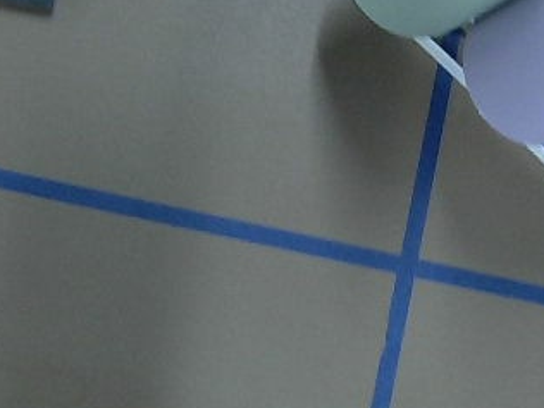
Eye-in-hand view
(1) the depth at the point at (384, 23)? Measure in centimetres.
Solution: Maybe 37.1 cm.
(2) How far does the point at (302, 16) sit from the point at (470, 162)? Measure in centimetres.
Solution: ~12.3 cm
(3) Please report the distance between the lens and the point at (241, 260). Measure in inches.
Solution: Its depth is about 16.7 in.
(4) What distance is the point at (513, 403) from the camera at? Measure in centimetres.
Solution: Estimated at 42.4 cm.
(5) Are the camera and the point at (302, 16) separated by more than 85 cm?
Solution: nope
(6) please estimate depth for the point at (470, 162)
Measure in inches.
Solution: Estimated at 17.1 in.
